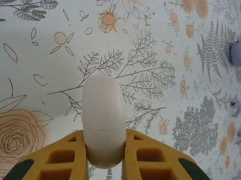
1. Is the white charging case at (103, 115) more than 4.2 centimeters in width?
No
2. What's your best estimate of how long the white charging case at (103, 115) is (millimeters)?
About 45 millimeters
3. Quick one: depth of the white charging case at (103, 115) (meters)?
About 0.072 meters
